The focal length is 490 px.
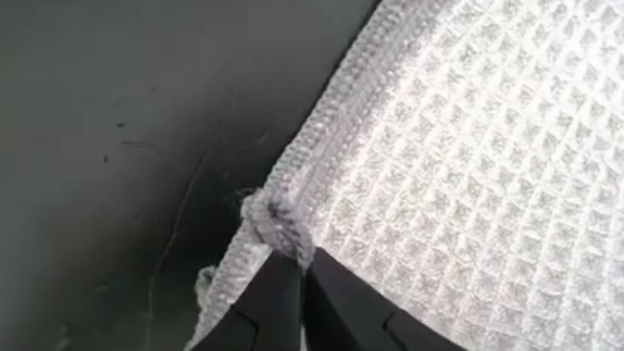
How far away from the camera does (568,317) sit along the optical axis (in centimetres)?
14.7

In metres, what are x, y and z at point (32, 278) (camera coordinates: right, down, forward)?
(-0.073, 0.027, 0.118)

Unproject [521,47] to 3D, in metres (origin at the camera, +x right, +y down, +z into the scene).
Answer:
(0.056, -0.035, 0.139)

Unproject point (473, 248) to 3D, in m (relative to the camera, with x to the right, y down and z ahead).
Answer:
(0.044, 0.020, 0.139)

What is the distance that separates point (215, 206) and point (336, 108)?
0.134 feet

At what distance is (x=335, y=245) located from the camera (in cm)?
12.4

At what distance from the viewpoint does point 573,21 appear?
14.2 centimetres

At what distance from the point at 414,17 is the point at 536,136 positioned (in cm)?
4.8

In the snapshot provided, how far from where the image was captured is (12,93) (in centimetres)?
11.5

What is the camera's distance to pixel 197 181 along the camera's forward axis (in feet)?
0.411

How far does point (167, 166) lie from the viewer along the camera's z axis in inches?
4.86

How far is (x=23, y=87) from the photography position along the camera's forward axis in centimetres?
11.5

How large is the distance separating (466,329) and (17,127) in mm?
132

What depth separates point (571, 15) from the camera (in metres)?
0.141

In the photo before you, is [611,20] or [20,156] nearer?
[20,156]

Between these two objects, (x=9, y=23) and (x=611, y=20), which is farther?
(x=611, y=20)

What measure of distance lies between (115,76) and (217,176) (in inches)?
1.44

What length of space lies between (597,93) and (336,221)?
0.278ft

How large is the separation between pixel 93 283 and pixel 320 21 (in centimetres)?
9.2

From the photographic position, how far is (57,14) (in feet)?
0.382
